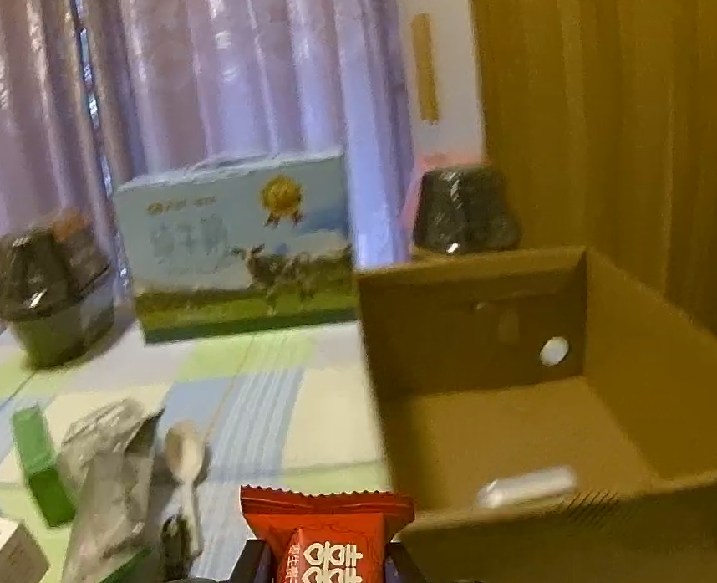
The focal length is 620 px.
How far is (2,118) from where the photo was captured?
5.092 feet

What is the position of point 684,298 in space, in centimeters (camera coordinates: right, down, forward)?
(54.9, -0.9, 95.6)

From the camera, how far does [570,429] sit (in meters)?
0.50

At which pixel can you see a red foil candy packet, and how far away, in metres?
(327, 582), 0.117 metres

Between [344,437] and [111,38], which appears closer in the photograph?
[344,437]

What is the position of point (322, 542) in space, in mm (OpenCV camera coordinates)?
(-7, 54, 128)

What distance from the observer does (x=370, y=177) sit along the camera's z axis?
1670 mm

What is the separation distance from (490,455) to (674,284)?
2.118ft

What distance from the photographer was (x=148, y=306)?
746 millimetres

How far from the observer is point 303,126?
1640mm

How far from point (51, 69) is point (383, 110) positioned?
91.8cm

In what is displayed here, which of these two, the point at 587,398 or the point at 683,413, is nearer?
the point at 683,413

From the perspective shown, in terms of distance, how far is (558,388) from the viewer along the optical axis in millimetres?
564

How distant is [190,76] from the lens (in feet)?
5.26

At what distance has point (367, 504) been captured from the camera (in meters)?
0.14

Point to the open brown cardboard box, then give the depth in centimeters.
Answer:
(602, 498), 22.0 centimeters

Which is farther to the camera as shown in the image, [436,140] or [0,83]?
[0,83]

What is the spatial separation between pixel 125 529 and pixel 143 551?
1.9 centimetres

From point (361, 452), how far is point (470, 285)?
171mm
